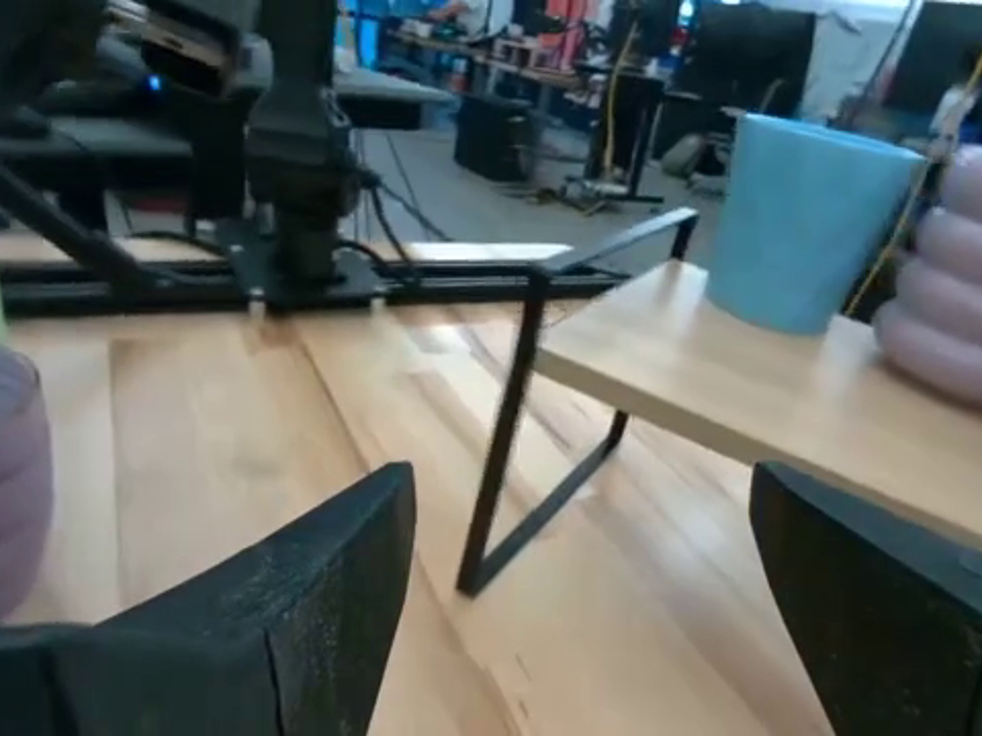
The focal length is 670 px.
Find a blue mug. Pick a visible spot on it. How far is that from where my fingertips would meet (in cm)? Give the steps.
Where the fingertips would meet: pixel (592, 485), depth ≈ 10.9 cm
Blue mug: pixel (823, 182), depth ≈ 31.1 cm
Forward = object depth − fingertip depth = 31.1 − 10.9 = 20.2 cm
Right of the fingertips ≈ 12.9 cm
Down from the fingertips ≈ -10.8 cm
Total distance = √(forward² + right² + down²) = √(20.2² + 12.9² + (-10.8)²) = 26.3 cm
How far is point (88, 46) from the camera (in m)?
0.22
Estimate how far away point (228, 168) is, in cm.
84.1
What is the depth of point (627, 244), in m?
0.33
